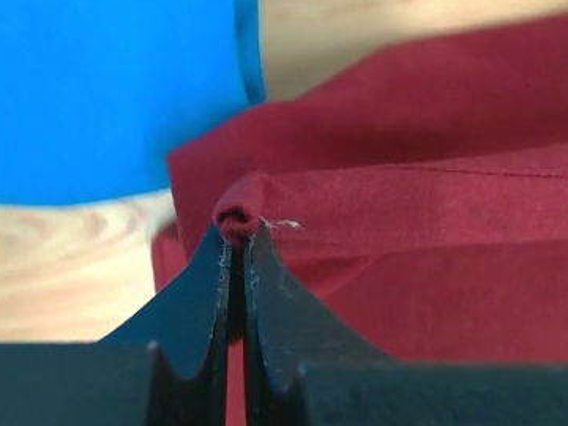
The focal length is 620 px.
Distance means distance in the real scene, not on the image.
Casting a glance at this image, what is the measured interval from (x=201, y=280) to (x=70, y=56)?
0.110m

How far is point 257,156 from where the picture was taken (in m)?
0.203

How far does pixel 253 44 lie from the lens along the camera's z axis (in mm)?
225

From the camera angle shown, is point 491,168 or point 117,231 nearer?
point 491,168

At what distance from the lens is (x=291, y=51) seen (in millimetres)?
244

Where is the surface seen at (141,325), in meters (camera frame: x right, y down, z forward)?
(-0.020, 0.016, 0.086)

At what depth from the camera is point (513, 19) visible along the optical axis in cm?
24.6

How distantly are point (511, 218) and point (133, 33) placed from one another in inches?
5.58

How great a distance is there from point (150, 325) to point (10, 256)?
0.187 m

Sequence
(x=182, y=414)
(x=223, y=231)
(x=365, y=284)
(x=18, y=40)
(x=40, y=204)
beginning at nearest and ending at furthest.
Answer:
(x=182, y=414) < (x=223, y=231) < (x=18, y=40) < (x=40, y=204) < (x=365, y=284)

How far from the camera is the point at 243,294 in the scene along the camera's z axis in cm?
10.7

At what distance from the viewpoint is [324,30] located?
0.243 m

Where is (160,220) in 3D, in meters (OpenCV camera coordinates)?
(-0.051, 0.003, 0.249)

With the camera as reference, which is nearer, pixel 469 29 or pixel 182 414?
pixel 182 414

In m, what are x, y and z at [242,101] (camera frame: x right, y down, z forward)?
(-0.014, -0.036, 0.197)

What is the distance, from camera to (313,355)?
0.078 meters

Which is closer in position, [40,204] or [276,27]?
[40,204]

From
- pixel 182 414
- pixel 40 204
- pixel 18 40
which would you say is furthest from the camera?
pixel 40 204

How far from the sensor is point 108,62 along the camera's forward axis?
18.6 centimetres

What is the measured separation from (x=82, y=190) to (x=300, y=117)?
78 millimetres

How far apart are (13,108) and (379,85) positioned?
13.0 centimetres

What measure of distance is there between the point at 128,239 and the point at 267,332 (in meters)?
0.175

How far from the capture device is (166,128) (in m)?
0.194
